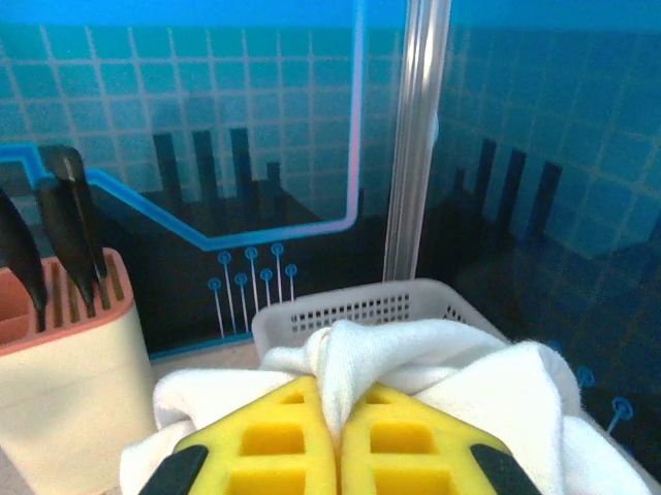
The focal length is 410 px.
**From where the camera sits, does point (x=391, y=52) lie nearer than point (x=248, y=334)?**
yes

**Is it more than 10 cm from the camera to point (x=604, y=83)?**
yes

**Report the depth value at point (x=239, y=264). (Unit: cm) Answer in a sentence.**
Point (x=239, y=264) sits about 55.9 cm away.

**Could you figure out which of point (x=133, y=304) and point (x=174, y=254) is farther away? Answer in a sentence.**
Point (x=174, y=254), it's more distant.

